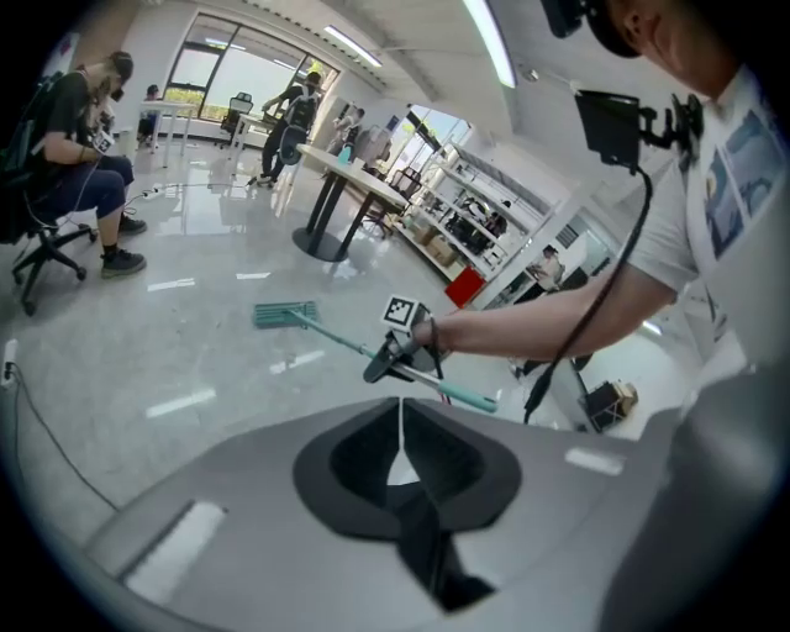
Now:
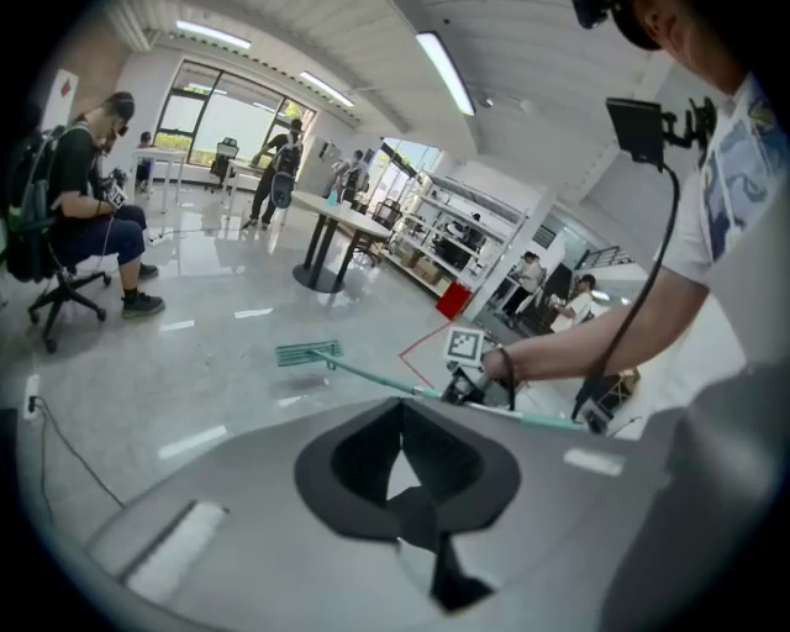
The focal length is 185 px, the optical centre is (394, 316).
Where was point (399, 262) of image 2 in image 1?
[412, 237]
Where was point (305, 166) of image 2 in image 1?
[323, 125]
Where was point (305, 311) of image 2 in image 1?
[300, 279]
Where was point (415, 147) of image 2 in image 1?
[444, 119]
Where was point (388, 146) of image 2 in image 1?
[414, 115]
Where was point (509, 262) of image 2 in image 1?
[529, 255]
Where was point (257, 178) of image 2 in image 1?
[267, 133]
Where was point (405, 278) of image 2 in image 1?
[416, 256]
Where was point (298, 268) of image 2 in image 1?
[299, 231]
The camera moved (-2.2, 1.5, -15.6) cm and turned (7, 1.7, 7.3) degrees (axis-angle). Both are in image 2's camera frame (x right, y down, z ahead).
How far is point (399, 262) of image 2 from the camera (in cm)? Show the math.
In image 1: (412, 237)
Lens distortion: small
Without the rotation = (412, 237) rotated by (-7, -1.7, -7.3) degrees = (398, 261)
Disparity in x = 398 − 399 = -1 px, too small to triangulate
Estimated depth ≈ 307.9 cm
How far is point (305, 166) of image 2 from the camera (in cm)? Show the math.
In image 1: (323, 125)
Lens distortion: too large to triangulate
Estimated depth ≈ 335.5 cm
